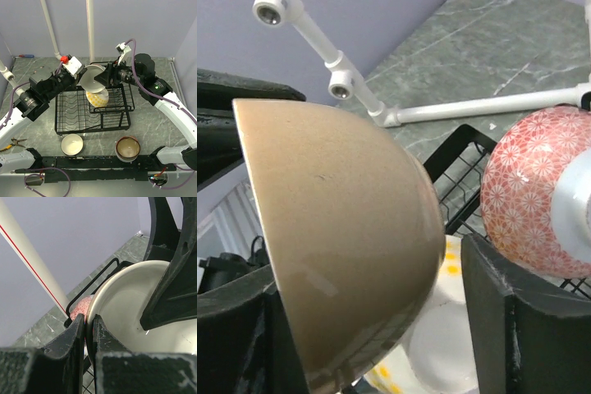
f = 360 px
**Give me the fingertip distance to the pink-patterned bowl at pixel [543, 173]. Round it.**
10 cm.

**Is the tan bowl at pixel [345, 238] further left than the gripper is? (yes/no)**
Yes.

